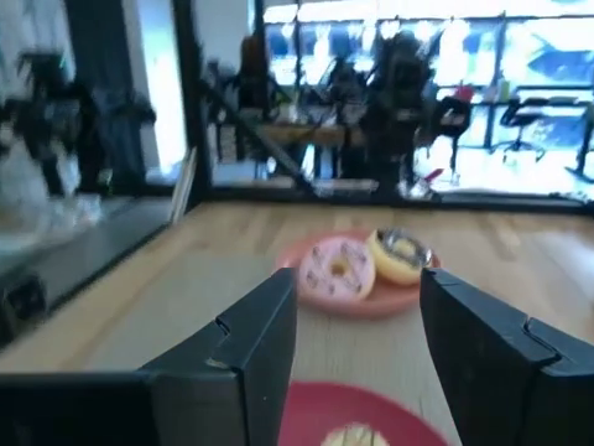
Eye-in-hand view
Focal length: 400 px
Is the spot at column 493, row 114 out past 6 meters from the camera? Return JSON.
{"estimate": false}
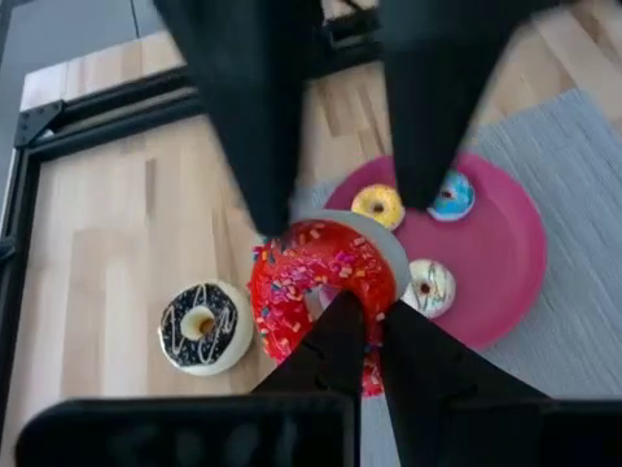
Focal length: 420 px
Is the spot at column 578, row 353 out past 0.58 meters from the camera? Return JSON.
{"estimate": false}
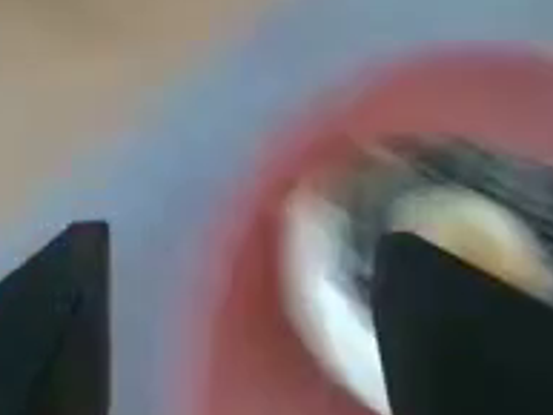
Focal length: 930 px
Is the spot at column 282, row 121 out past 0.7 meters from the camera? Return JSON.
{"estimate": false}
